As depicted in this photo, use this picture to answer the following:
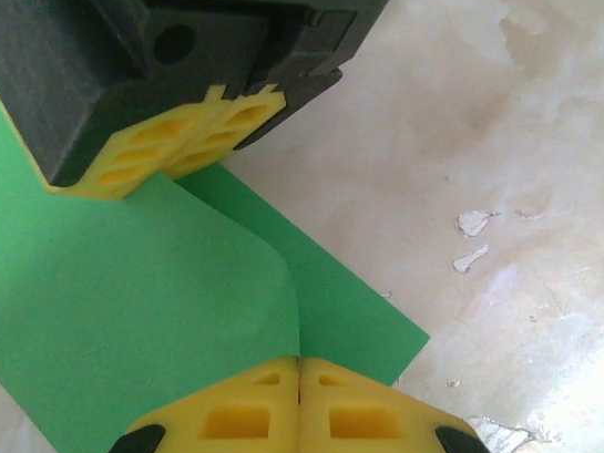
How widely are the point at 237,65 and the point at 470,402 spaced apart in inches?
4.00

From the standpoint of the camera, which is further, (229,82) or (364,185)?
(364,185)

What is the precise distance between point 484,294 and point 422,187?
3.4cm

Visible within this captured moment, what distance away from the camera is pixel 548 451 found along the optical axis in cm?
11.1

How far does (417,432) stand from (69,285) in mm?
114

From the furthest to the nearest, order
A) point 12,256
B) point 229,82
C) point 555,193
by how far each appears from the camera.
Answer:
point 12,256, point 555,193, point 229,82

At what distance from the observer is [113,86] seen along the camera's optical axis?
5.5 centimetres

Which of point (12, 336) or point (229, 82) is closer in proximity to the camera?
point (229, 82)

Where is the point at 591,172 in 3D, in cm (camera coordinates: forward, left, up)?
(11.8, -7.8, 1.5)

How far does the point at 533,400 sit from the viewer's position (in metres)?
0.113

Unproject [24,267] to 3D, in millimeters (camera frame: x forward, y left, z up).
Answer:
(138, 89, -13)

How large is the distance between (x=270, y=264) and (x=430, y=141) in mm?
58

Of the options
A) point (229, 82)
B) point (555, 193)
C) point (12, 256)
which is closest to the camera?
point (229, 82)

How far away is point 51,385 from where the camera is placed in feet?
0.435

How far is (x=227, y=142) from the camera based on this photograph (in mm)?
102

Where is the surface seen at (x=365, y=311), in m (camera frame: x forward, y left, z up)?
(0.122, -0.018, -0.024)

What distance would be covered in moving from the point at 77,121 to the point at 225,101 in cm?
2.4

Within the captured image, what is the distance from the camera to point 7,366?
136mm

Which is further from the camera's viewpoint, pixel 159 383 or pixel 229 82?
pixel 159 383

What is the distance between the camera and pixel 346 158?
12.9 cm

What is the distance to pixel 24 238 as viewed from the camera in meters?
0.138

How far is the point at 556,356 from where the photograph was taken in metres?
0.113

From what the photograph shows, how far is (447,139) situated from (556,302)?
0.053 metres
